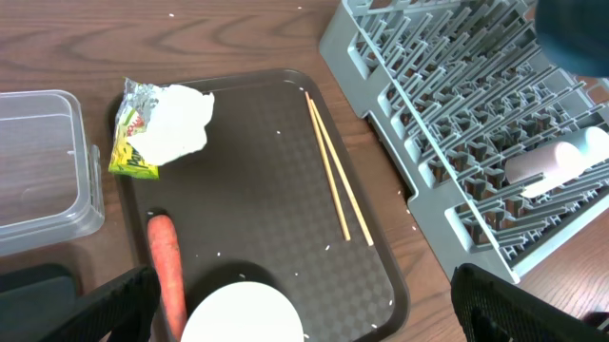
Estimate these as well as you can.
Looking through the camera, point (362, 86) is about 19.1 inches away.
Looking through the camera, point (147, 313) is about 3.5 inches away.
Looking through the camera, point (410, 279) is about 16.9 inches away.
